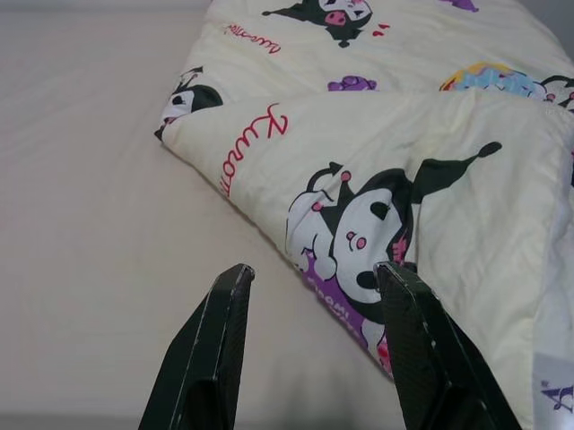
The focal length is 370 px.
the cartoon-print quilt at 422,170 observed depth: 35.2 centimetres.
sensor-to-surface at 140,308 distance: 39.9 centimetres.
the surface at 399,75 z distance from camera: 57.8 centimetres.
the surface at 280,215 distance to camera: 37.9 centimetres.
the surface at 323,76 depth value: 58.3 centimetres.
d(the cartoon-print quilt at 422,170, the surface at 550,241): 13.1 centimetres.
